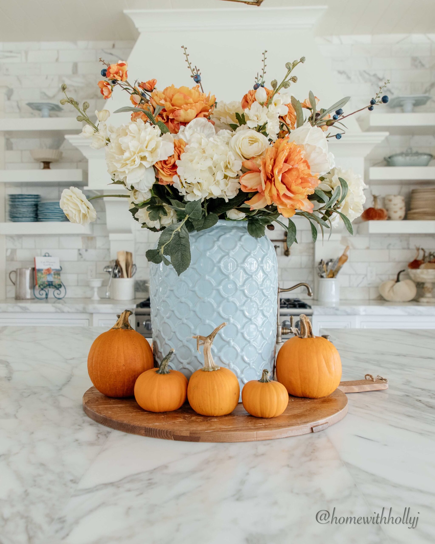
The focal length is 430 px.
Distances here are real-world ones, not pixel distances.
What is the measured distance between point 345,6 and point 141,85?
10.1 feet

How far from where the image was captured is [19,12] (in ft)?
10.7

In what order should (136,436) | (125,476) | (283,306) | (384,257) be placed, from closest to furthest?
(125,476), (136,436), (283,306), (384,257)

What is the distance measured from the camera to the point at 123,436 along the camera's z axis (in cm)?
68

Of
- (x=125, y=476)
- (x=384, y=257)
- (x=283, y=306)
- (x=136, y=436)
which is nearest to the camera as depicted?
(x=125, y=476)

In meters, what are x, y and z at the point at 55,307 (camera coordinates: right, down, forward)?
(-1.15, 0.25, 3.05)

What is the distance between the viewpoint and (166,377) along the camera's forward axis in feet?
2.38

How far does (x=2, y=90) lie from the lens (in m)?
3.69

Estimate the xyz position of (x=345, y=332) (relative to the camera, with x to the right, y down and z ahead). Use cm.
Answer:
(49, 23, 165)

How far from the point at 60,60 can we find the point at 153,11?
1082 mm

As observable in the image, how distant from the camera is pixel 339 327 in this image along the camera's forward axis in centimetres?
300

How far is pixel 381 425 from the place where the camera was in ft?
2.38

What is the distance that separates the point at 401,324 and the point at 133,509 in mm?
2910

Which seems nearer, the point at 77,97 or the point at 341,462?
the point at 341,462

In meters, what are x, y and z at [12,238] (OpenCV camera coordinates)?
(-1.76, -0.28, 3.69)

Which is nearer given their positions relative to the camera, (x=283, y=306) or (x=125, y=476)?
(x=125, y=476)

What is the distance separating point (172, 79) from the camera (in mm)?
3062

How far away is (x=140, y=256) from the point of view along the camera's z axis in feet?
11.6

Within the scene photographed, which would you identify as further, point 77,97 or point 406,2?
point 77,97

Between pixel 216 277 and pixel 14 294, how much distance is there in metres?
3.29

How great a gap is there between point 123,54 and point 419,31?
8.05 feet

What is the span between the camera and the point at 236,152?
0.67 m

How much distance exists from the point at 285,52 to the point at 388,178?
1202 mm
